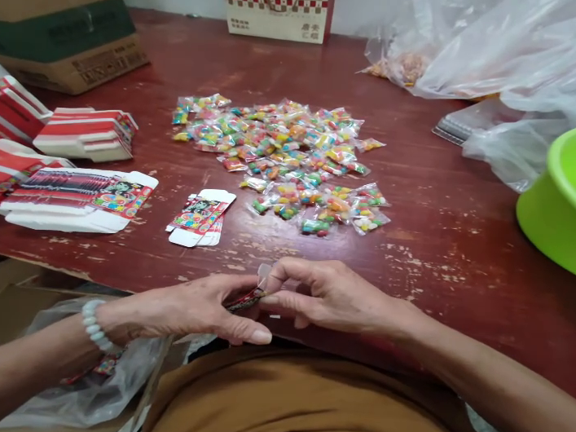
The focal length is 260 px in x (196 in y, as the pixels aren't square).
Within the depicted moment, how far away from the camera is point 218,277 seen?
0.24 metres

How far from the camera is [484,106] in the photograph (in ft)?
1.90

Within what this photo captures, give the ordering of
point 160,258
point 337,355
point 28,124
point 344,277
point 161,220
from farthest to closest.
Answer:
point 28,124
point 161,220
point 160,258
point 337,355
point 344,277

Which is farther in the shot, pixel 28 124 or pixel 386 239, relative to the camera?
pixel 28 124

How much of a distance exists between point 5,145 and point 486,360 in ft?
2.33

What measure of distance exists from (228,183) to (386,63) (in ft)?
2.13

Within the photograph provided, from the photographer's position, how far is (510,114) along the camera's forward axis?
1.883 feet

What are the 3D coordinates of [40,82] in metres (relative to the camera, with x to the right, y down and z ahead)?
(-0.557, -0.397, 0.609)

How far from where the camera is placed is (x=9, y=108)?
44.0 cm

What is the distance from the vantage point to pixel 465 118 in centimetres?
54.1

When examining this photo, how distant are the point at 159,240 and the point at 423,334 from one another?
1.172 ft

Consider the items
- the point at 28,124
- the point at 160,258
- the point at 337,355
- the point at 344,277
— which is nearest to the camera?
the point at 344,277

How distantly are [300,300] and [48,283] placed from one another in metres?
1.11

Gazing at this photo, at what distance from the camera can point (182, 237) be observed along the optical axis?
378 mm

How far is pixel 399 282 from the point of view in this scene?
34.3 centimetres

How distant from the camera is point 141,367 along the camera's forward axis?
0.62 metres

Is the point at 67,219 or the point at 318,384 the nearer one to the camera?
the point at 318,384

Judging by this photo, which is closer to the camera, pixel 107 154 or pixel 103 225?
pixel 103 225

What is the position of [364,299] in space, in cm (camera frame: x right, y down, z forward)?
(6.3, 9.2, 20.9)

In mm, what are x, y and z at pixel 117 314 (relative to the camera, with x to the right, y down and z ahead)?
(-129, 100, 193)

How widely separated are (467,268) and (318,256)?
0.21 meters

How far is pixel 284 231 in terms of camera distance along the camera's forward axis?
0.39 metres

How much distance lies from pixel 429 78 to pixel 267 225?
516 mm
